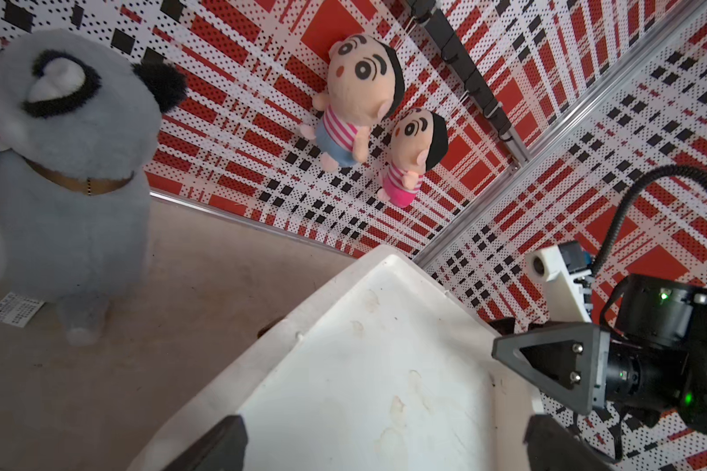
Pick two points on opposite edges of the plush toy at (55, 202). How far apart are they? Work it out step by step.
Physical size ≈ 22.0 cm
Edges: (32, 297), (94, 42)
Apparent size = √((94 − 32)² + (297 − 42)²) = 262 px
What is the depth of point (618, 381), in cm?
27.5
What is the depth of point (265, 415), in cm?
14.4
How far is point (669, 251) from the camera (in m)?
0.595
